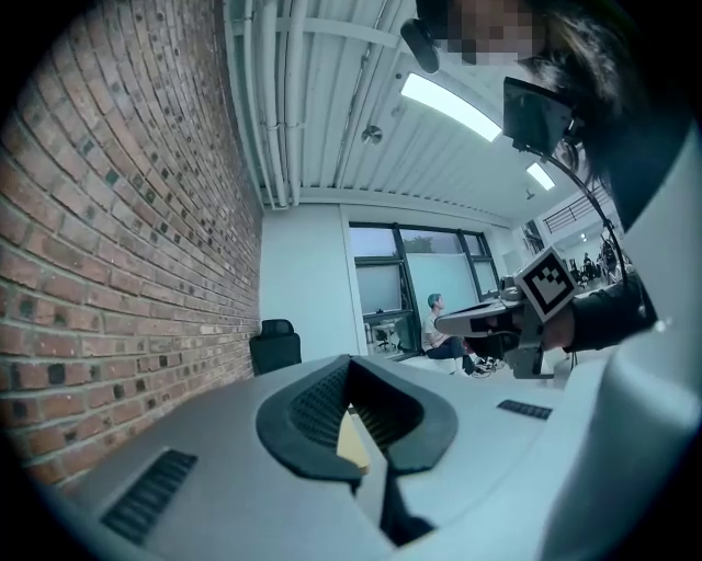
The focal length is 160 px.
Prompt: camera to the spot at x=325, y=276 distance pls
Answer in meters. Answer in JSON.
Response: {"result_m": 1.96}

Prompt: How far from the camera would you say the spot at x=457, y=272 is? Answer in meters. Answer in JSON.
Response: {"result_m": 2.98}

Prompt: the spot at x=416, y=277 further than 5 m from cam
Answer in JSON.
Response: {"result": false}

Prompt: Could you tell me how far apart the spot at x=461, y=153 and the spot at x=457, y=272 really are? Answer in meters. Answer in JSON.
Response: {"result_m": 2.15}

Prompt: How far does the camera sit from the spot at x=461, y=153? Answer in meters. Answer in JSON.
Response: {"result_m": 1.73}

